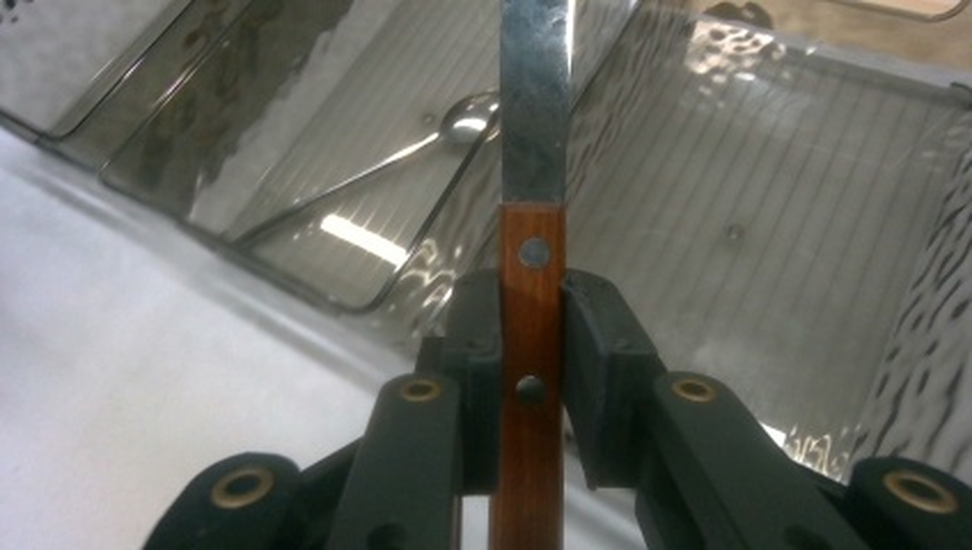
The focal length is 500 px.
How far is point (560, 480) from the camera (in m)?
0.085
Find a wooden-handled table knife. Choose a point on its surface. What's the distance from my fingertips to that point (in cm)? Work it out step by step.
Where the fingertips would meet: pixel (524, 304), depth ≈ 11.2 cm
Wooden-handled table knife: pixel (530, 285), depth ≈ 8.4 cm
Ahead = object depth - fingertip depth = 8.4 - 11.2 = -2.8 cm
Right of the fingertips ≈ -0.1 cm
Down from the fingertips ≈ -0.5 cm
Straight-line distance = √(ahead² + right² + down²) = √((-2.8)² + (-0.1)² + (-0.5)²) = 2.8 cm
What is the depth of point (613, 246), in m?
0.247
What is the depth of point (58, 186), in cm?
32.6
